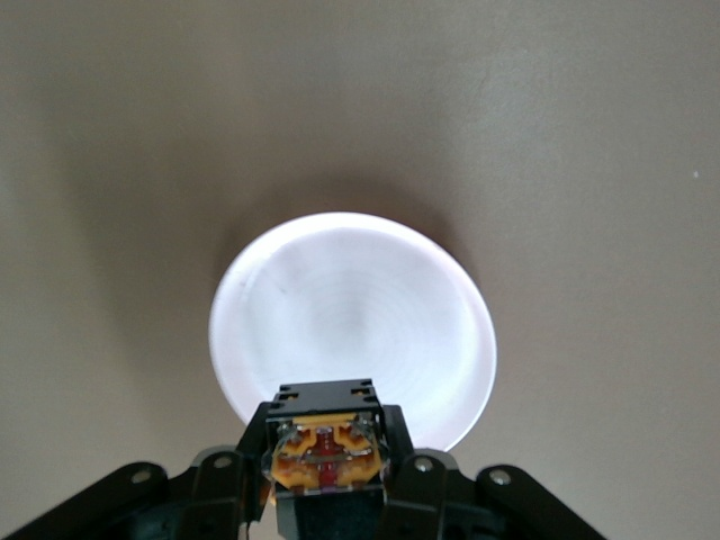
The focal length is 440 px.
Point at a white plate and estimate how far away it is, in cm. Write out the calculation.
Pixel: (339, 295)
Edge pixels: (213, 305), (495, 346)
Span in pixels = √((495 - 213)² + (346 - 305)²) = 285 px
Physical span ≈ 18.1 cm
Depth = focal length · physical span / span in pixels = 440 · 18.1 / 285 = 27.9 cm
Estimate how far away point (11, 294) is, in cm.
33.0
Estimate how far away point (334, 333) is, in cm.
28.9
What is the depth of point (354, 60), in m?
0.244
